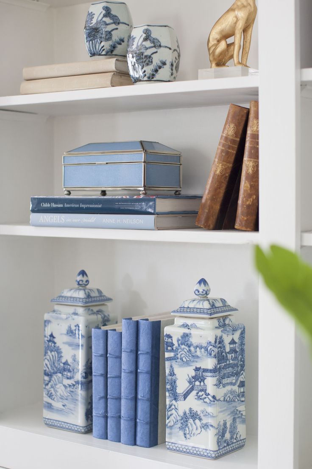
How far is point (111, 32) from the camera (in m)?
2.615
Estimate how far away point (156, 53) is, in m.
2.515
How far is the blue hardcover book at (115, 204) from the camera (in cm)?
257.0
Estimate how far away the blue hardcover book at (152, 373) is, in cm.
256.0
